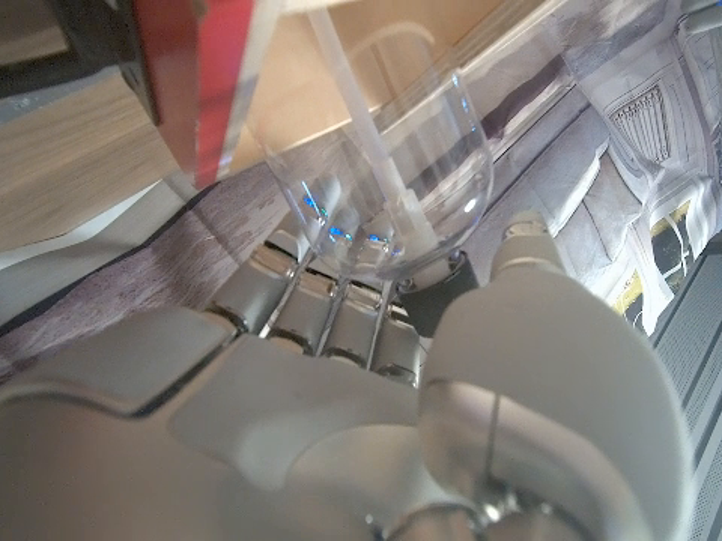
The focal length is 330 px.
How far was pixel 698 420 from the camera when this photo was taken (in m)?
1.165

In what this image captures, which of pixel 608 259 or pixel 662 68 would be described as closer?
pixel 608 259

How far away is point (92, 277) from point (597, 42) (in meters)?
1.033

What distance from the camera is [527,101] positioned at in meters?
0.615

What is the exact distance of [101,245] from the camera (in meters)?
0.416

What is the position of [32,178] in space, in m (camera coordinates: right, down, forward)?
(-0.233, -0.061, 0.264)

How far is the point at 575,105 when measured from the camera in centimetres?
66.7

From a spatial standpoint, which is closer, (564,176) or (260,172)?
(260,172)

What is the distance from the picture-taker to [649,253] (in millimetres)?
744

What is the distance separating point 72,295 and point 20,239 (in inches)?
2.40

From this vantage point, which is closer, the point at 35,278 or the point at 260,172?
the point at 35,278

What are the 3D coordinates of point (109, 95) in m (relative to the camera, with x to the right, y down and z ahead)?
(-0.158, -0.103, 0.231)

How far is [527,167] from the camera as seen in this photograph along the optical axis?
0.586 m

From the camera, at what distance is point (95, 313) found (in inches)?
14.79

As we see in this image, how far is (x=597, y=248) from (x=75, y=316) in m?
0.819

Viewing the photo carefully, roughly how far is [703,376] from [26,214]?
6.634 ft

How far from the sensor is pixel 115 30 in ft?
0.364
